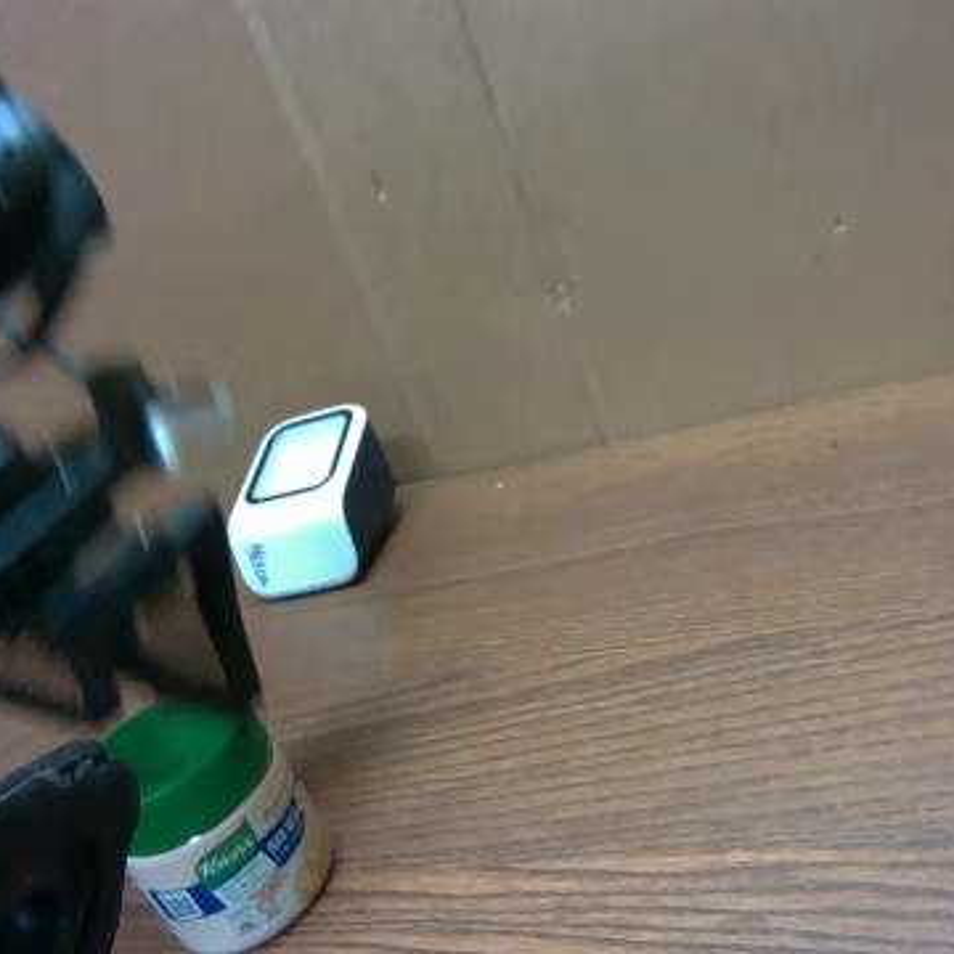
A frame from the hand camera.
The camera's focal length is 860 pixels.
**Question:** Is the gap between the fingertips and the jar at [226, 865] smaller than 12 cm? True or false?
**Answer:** false

